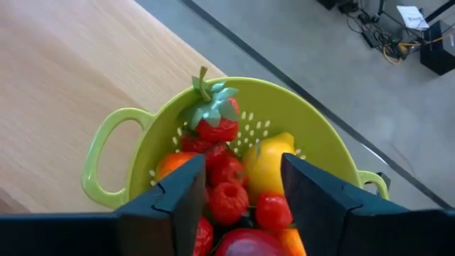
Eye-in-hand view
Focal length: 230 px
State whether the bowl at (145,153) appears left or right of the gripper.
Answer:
left
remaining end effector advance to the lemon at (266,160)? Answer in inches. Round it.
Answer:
~2 in
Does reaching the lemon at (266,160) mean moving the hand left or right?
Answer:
right
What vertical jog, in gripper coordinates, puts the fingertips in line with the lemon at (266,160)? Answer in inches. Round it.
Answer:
down: 1 in
